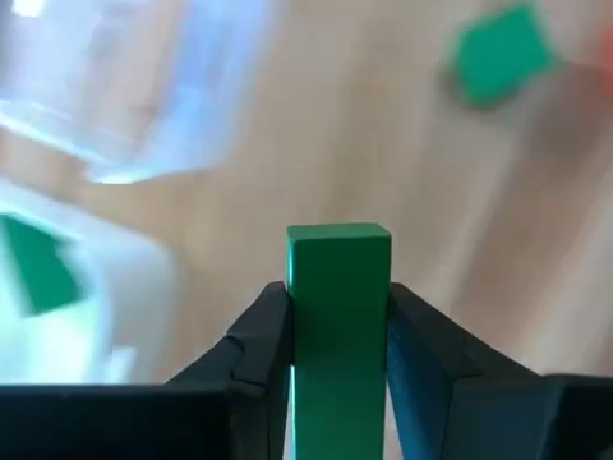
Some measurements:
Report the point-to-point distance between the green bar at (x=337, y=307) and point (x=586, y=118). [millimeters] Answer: 174 mm
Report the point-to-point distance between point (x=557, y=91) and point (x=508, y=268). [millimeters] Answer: 87 mm
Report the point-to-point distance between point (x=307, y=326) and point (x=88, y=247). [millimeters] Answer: 136 mm
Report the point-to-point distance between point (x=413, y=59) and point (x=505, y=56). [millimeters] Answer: 47 mm
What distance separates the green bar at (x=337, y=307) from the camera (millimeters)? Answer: 93 mm
